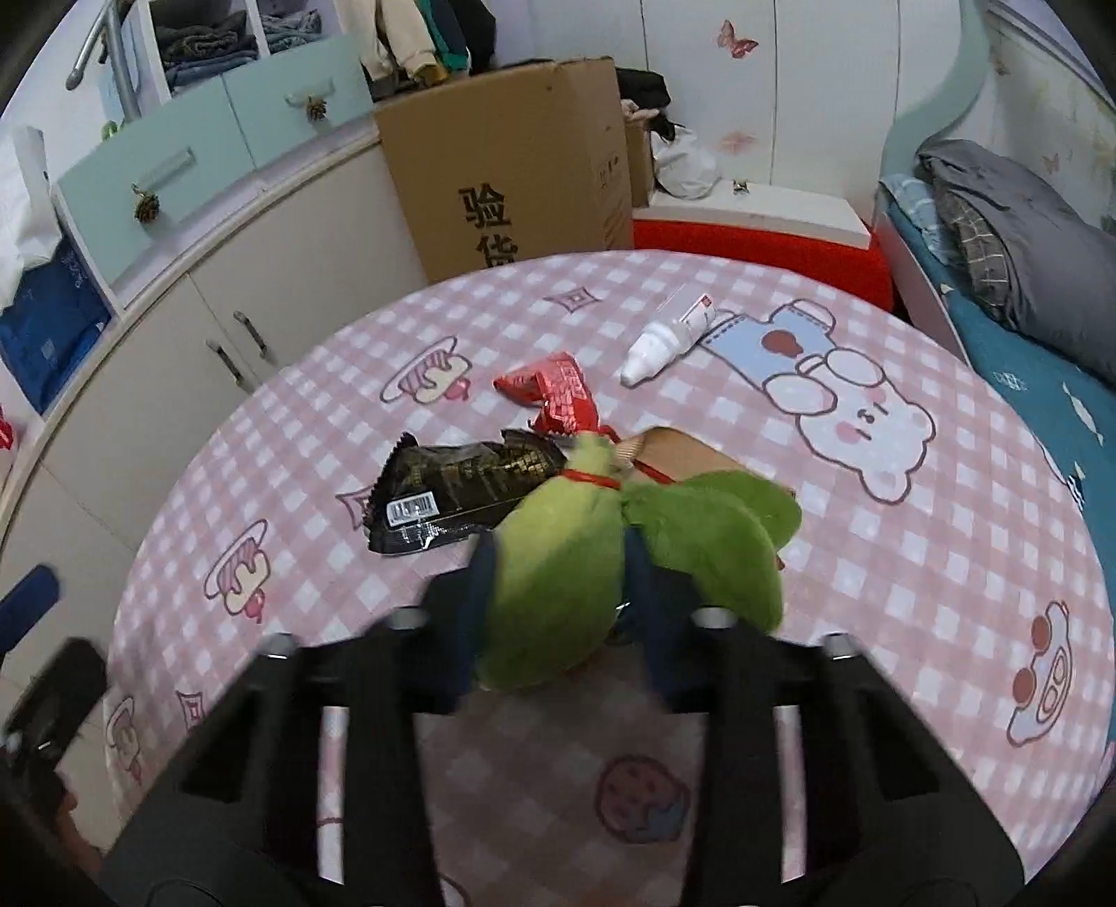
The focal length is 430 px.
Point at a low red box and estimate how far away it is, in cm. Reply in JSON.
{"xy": [761, 245], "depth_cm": 96.7}
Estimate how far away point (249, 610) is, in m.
0.143
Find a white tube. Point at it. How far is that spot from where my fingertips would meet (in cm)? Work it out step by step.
Where the fingertips would meet: pixel (565, 549), depth ≈ 12.9 cm
White tube: pixel (670, 339), depth ≈ 18.6 cm
Forward = object depth - fingertip depth = 18.6 - 12.9 = 5.7 cm
Right of the fingertips ≈ 4.8 cm
Down from the fingertips ≈ -7.7 cm
Distance = sqrt(forward^2 + right^2 + down^2) = sqrt(5.7^2 + 4.8^2 + (-7.7)^2) = 10.7 cm
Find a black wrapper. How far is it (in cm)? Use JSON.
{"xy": [461, 496], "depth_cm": 15.2}
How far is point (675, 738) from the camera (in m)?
0.100
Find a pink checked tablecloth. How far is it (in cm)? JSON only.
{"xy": [872, 580], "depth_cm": 11.6}
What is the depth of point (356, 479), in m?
0.183
